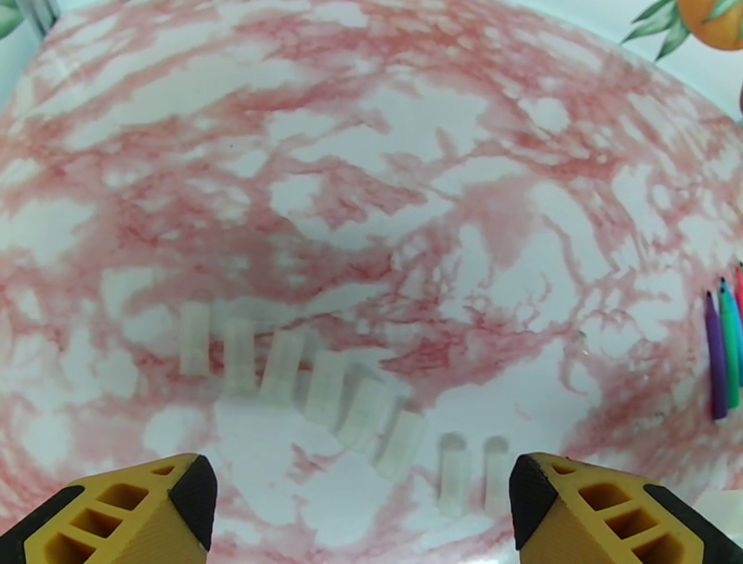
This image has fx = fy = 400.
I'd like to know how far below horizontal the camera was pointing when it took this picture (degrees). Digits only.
72
